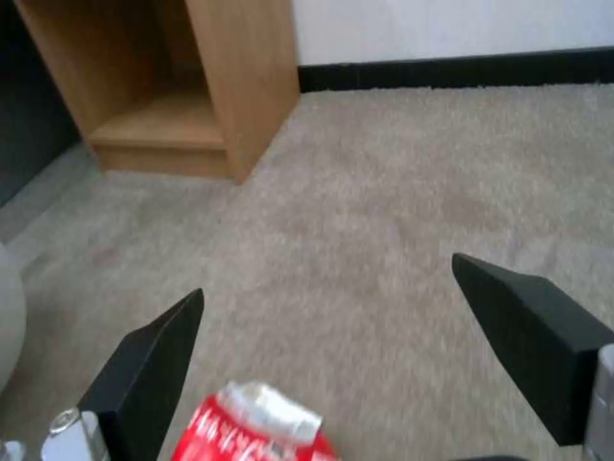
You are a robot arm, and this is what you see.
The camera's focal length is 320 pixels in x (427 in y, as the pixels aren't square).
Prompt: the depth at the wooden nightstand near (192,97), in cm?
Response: Approximately 70.7 cm

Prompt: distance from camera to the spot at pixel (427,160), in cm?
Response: Approximately 51.6 cm

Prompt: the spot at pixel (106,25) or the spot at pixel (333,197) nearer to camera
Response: The spot at pixel (333,197)

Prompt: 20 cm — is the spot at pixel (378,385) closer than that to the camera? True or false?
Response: False

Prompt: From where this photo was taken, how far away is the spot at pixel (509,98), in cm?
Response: Approximately 58.8 cm

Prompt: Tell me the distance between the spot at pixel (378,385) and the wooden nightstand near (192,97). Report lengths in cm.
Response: Approximately 61.8 cm

